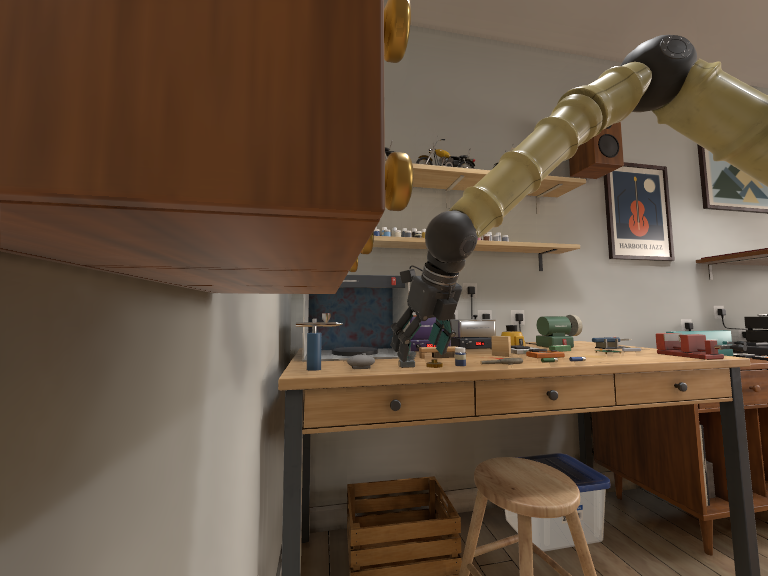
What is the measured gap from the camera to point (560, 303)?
1.719 meters

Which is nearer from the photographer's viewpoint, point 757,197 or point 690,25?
point 690,25

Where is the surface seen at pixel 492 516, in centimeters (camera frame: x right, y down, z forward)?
(51.0, 107.5, 147.2)

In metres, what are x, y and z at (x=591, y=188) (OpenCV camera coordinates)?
(1.208, -0.579, 1.822)

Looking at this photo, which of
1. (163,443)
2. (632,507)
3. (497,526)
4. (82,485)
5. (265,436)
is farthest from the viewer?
(632,507)

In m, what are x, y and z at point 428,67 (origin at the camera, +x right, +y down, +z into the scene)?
(0.239, -1.186, 1.684)

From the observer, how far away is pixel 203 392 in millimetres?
383

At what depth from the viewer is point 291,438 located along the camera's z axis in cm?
75.5

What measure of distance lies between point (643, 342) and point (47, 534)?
92.41 inches

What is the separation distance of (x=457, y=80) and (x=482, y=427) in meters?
1.843

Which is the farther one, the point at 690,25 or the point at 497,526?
the point at 690,25

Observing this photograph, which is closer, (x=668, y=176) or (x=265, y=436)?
(x=265, y=436)

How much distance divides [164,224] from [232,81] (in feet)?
0.158

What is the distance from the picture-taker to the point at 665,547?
1.272m

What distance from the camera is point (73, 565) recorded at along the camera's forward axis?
0.184m

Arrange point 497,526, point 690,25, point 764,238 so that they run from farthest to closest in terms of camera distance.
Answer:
point 764,238, point 690,25, point 497,526

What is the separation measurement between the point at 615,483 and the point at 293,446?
1.769m

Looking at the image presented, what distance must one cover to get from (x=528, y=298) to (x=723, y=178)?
64.16 inches

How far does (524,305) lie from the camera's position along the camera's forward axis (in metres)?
1.675

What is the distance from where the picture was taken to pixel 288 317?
1.330 metres

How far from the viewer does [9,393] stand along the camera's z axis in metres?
0.145

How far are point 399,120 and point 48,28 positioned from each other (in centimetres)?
175.3

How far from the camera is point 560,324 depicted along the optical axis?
4.480 ft
